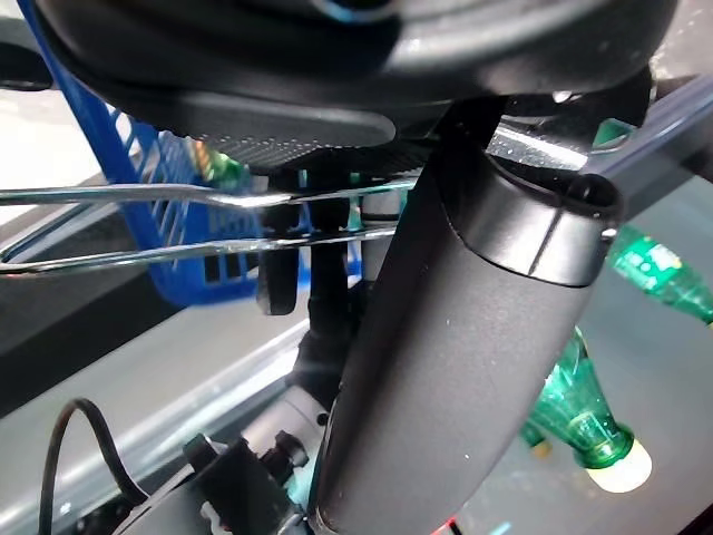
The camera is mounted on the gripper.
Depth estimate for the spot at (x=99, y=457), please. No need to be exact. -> 425 mm
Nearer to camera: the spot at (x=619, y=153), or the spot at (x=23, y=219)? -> the spot at (x=619, y=153)
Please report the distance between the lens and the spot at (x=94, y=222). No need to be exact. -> 617 mm
